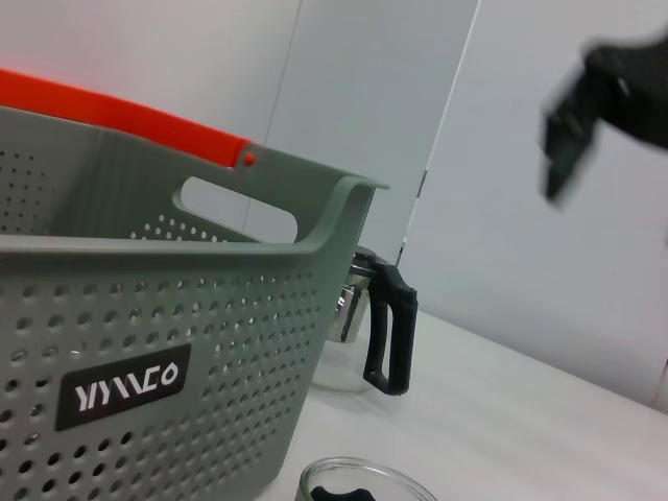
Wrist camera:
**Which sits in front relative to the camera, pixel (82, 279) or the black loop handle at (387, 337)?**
Pixel (82, 279).

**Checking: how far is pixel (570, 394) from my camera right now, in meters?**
0.754 m.

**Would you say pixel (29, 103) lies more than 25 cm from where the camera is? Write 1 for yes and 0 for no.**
1

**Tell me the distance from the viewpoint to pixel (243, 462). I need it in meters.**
0.339 m.

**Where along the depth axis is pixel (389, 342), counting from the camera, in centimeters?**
58.2 cm.

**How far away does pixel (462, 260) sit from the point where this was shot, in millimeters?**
935 mm.

